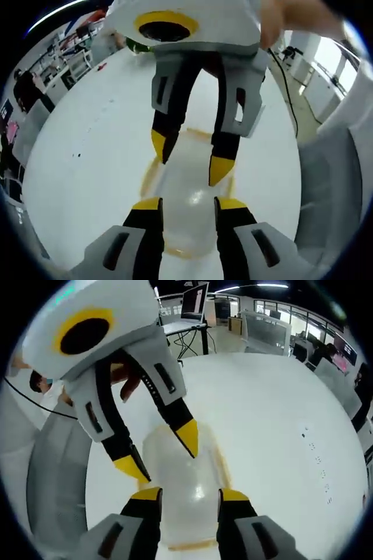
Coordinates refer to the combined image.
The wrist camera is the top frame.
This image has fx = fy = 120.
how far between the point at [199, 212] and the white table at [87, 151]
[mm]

Approximately 311 millimetres.

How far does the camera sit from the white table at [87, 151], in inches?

Approximately 9.8 inches.

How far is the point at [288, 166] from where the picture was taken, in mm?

Approximately 228 millimetres.

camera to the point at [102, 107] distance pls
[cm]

Approximately 33.4 centimetres.

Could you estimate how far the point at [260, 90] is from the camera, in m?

Approximately 0.377 metres.

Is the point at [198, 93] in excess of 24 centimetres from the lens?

Yes.

